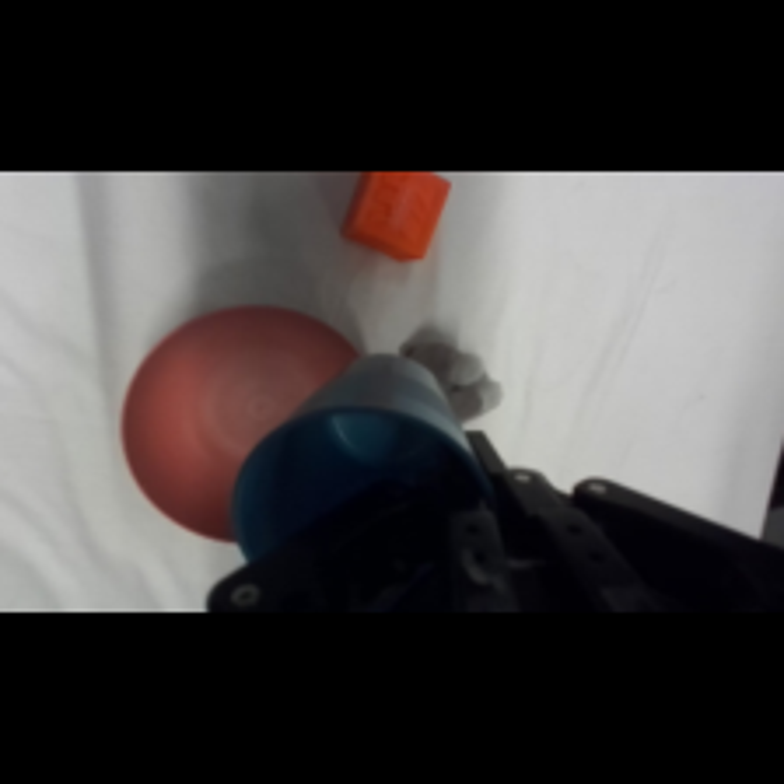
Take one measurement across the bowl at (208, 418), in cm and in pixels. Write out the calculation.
True span ≈ 16.0 cm
Opposite edges: (153, 503), (283, 308)
Apparent span = √((283 - 153)² + (503 - 308)²) = 234 px
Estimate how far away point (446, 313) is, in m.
0.374
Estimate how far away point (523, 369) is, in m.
0.410
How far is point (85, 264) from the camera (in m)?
0.295
